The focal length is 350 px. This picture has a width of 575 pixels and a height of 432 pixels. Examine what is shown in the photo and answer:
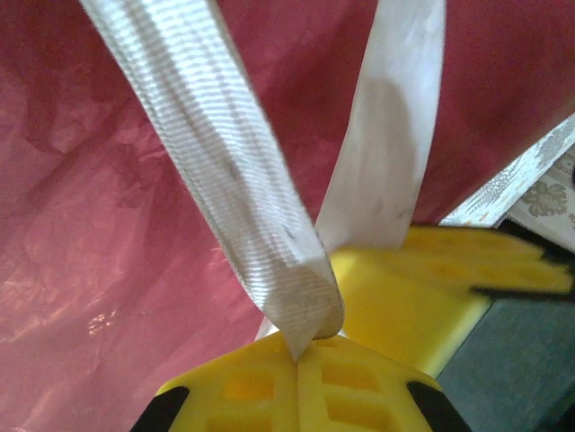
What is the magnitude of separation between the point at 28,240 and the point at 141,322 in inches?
2.87

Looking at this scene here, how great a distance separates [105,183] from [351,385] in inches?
3.94

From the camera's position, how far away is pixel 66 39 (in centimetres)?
8.8

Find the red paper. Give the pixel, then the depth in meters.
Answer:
[99, 270], 0.140 meters

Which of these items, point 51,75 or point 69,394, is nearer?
point 51,75

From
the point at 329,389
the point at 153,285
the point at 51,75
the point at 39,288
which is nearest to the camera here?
the point at 329,389

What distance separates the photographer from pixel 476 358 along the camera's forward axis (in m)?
0.084

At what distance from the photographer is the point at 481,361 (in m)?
0.085

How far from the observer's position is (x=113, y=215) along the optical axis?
12.8cm

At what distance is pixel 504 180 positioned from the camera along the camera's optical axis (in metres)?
0.458

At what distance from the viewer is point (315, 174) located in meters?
0.163

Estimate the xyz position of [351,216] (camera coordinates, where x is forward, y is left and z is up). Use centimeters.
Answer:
(16.0, -2.8, 0.0)

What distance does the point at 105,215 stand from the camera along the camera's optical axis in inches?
4.97

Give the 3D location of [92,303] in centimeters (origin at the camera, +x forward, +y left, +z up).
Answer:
(14.9, 8.5, -3.7)

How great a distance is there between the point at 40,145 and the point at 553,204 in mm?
740

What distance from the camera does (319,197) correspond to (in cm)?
17.5

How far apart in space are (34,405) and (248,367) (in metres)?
0.163

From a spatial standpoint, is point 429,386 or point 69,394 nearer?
point 429,386
